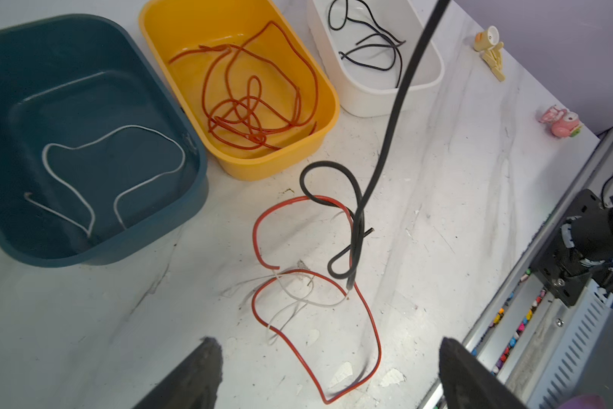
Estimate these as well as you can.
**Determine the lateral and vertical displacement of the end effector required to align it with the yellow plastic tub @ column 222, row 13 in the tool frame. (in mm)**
left by 149 millimeters / up by 153 millimeters

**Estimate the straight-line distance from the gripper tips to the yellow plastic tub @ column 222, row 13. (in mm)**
roughly 431 millimeters

